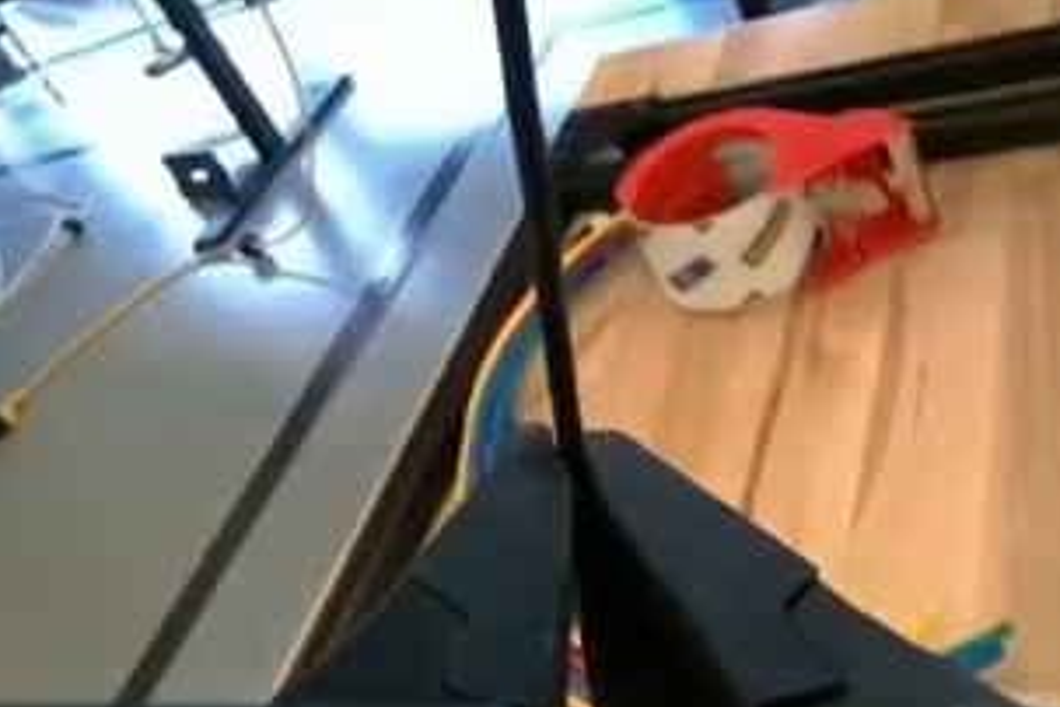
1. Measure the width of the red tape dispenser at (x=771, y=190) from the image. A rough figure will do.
8 centimetres.
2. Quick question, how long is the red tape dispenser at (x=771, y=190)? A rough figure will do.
12 centimetres.
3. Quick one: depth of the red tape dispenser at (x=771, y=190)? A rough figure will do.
47 centimetres.
